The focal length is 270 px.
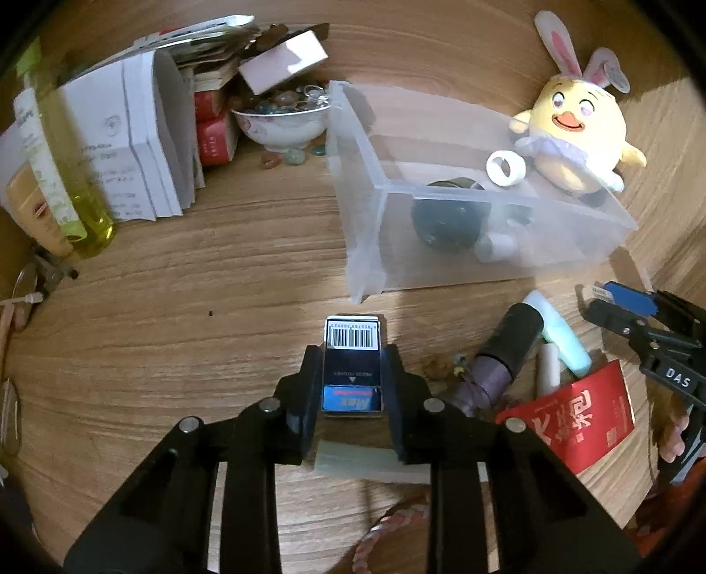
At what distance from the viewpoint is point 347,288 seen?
0.157m

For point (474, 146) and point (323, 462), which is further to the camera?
point (474, 146)

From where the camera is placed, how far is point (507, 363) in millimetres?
112

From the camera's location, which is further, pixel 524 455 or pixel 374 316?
pixel 374 316

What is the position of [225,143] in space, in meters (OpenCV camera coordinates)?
(-0.107, -0.120, 0.188)

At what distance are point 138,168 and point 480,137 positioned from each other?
12.11 inches

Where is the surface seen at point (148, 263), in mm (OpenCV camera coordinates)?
(-144, -15, 151)

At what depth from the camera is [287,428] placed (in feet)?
0.224

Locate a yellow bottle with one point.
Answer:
[66,176]

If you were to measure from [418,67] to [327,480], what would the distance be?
394mm

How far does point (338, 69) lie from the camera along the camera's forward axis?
0.237 metres

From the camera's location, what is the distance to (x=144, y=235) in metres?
0.165

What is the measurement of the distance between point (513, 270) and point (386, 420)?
0.421 ft

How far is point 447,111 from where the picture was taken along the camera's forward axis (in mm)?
203

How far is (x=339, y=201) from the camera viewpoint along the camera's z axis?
19.4 cm

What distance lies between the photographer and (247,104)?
186mm

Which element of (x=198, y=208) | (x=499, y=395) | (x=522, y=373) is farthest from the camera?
(x=198, y=208)

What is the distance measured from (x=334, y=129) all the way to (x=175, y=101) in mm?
119

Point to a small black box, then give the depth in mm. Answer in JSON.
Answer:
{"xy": [352, 338], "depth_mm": 131}
